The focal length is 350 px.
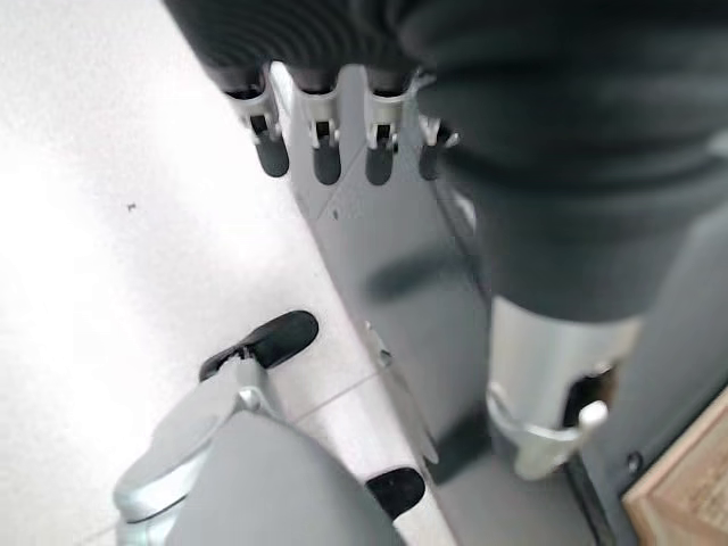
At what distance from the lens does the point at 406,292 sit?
32.9 cm

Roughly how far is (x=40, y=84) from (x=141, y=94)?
0.436 feet

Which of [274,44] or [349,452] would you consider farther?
[349,452]

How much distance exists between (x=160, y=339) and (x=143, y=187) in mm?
232

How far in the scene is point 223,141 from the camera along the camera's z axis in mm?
579

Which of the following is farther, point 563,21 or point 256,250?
point 256,250

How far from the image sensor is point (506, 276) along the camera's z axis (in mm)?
68

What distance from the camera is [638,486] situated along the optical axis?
0.470 ft

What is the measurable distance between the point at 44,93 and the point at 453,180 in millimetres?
712

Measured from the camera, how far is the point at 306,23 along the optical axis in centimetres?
7.0

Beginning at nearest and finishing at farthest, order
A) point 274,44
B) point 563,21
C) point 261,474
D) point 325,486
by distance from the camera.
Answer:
1. point 563,21
2. point 274,44
3. point 325,486
4. point 261,474

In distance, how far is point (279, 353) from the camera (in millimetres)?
551

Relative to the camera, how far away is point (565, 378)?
0.07 m

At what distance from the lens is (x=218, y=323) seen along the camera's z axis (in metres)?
0.56

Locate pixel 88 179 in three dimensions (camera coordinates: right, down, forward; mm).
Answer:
(-414, -165, 521)

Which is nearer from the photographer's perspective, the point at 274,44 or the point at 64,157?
the point at 274,44

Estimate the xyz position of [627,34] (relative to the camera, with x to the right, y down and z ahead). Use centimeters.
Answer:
(2.9, -2.9, 4.0)

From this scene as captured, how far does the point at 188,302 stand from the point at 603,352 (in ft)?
1.90

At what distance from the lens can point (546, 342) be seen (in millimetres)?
70

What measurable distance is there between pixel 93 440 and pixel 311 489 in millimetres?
499

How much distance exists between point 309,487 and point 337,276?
0.42 metres

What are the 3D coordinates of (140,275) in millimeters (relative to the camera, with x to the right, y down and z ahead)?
(-343, -24, 531)

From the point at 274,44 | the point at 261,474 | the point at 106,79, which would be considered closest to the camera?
the point at 274,44
